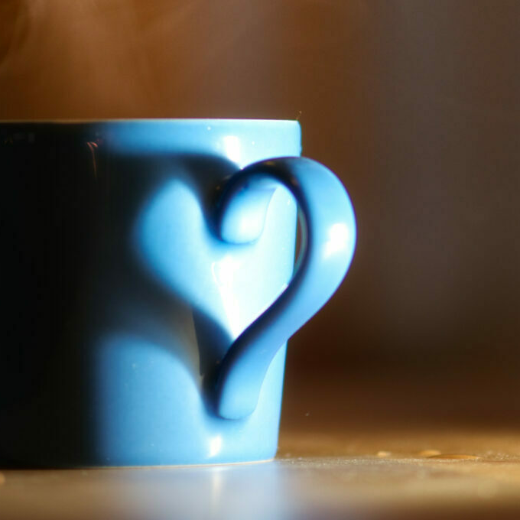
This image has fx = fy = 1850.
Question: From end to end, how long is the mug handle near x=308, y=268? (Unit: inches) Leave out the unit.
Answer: 2.2

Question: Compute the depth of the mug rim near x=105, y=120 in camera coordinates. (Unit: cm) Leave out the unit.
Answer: 40.6

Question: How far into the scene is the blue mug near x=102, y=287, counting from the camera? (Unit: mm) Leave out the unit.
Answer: 406

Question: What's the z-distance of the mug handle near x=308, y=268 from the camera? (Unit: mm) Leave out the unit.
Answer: 392

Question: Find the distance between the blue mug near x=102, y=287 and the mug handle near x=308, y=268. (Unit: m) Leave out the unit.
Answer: 0.047

